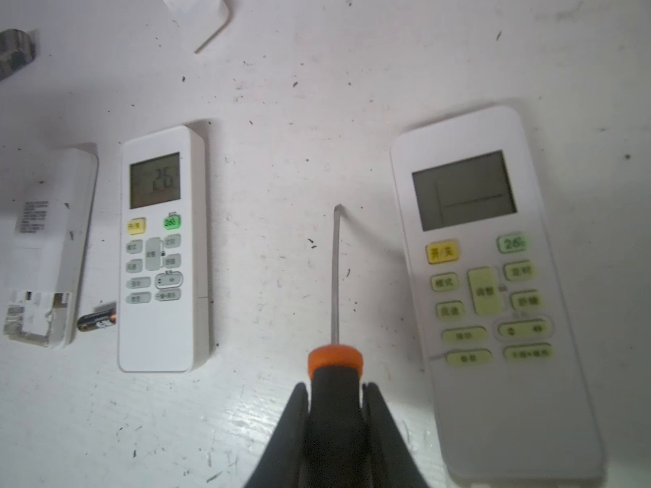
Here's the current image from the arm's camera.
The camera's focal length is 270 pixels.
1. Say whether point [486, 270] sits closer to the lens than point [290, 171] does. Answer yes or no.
yes
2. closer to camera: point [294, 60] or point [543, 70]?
It looks like point [543, 70] is nearer.
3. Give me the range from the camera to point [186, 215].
Around 15.4 cm.
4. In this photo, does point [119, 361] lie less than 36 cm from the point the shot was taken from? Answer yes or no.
yes
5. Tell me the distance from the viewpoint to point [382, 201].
Point [382, 201] sits about 13.6 cm away.
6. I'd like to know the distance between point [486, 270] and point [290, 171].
It comes to 10.7 cm.
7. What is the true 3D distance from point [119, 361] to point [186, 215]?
I get 8.7 cm.
